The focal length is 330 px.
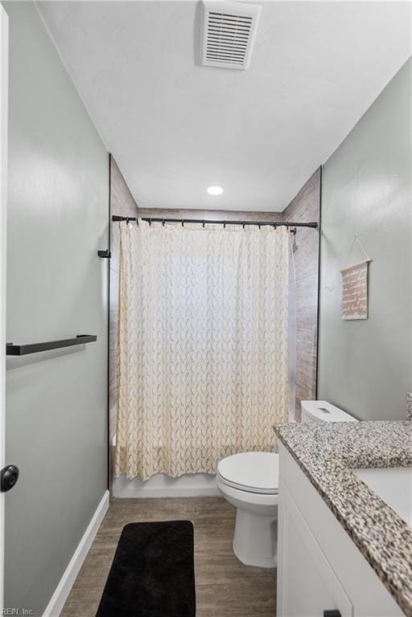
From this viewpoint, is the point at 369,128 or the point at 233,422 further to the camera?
the point at 233,422

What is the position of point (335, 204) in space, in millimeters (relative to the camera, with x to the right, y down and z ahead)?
(820, -662, 2072)

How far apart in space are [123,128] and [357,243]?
146 centimetres

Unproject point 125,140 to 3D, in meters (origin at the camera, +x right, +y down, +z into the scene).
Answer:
(-0.49, -1.03, 2.00)

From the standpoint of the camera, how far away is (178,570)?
166 centimetres

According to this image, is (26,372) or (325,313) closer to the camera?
(26,372)

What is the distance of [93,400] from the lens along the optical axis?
6.19ft

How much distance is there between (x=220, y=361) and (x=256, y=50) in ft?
5.75

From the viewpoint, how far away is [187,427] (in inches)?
91.7

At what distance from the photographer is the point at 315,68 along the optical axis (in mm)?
1412

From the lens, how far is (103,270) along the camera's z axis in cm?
209

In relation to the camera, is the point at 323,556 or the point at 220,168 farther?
the point at 220,168

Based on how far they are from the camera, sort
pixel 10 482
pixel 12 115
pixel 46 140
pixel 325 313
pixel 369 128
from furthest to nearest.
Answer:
pixel 325 313, pixel 369 128, pixel 46 140, pixel 12 115, pixel 10 482

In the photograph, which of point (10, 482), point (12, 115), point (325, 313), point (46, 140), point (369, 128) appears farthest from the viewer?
point (325, 313)

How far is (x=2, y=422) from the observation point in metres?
0.78

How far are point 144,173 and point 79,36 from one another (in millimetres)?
1166

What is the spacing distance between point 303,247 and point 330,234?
0.52 meters

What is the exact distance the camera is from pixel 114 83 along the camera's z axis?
1523mm

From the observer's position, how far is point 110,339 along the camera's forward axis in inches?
88.5

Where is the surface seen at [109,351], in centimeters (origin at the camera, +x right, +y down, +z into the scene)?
(-66, 30, 224)

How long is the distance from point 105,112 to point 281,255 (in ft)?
4.63

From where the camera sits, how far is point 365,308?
1.64 metres

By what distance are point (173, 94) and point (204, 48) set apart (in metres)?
0.33
